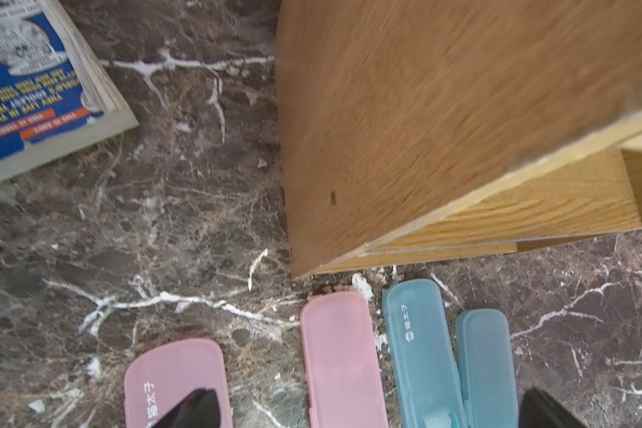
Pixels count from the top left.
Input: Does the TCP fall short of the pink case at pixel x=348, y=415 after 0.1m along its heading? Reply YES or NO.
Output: YES
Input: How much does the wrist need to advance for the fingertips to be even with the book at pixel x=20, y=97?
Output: 0.216m
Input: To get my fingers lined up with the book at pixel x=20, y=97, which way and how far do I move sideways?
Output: Left by 0.284m
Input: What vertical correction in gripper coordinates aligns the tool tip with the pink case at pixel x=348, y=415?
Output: Down by 0.216m
